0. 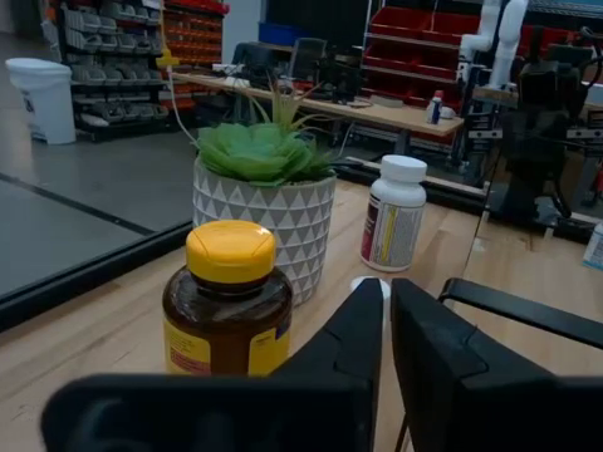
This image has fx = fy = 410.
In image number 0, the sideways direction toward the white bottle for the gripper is right.
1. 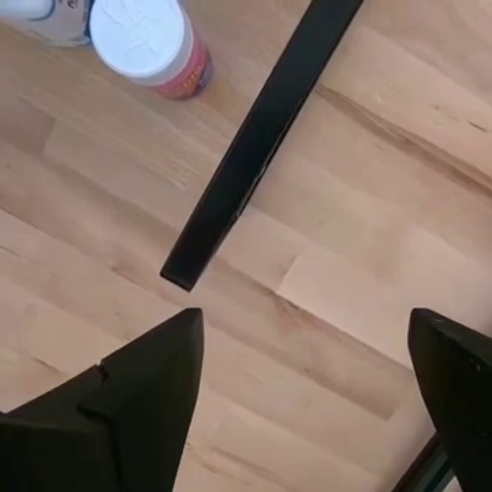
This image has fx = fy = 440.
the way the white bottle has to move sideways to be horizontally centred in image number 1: right.
